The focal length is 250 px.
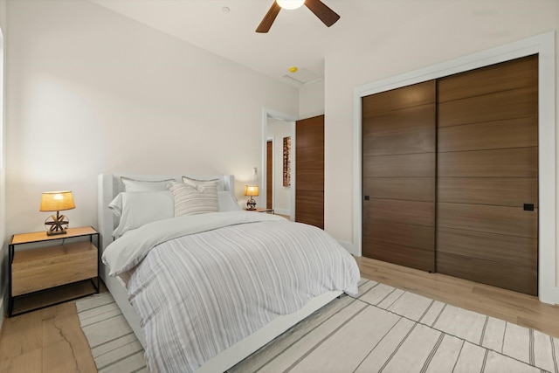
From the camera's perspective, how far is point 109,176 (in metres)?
2.54

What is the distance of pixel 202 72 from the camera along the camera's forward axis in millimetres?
3586

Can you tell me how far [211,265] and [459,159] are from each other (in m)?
2.70

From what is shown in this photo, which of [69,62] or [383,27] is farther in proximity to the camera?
[383,27]

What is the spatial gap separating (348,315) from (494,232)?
5.72 ft

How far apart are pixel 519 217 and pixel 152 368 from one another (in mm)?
3073

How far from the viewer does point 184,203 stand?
2.50m

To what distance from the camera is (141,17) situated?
290 centimetres

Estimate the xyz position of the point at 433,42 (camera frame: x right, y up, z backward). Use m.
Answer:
(1.71, 1.59, -2.74)

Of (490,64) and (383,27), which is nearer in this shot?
(490,64)

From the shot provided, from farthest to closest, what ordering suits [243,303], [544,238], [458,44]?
1. [458,44]
2. [544,238]
3. [243,303]

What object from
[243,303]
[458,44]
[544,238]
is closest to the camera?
[243,303]

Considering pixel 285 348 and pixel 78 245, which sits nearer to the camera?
pixel 285 348

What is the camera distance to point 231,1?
255 cm

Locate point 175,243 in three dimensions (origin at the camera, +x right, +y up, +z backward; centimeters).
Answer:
(-67, -37, -159)

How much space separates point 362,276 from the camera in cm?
271

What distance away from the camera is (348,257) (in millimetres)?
2139

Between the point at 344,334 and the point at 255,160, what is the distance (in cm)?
309

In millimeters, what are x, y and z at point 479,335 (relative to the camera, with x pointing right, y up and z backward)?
(1357, -1010, -1684)

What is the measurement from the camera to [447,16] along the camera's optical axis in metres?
2.62

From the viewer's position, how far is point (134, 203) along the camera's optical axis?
2312mm

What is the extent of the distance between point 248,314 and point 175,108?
290 centimetres

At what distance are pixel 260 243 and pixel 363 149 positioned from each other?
232 cm
